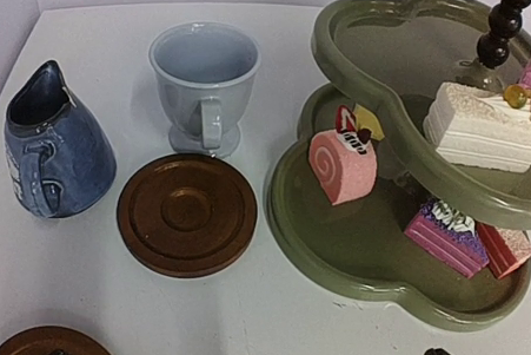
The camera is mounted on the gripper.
Taking horizontal pixel position as a number rising toward the right, does the dark-blue cup located at (59, 153) score lower than the pink roll located at (342, 160)?
yes
If a reach ended at the pink roll located at (342, 160) instead of the dark-blue cup located at (59, 153), which way must the arm go to fix it, right or left?
left
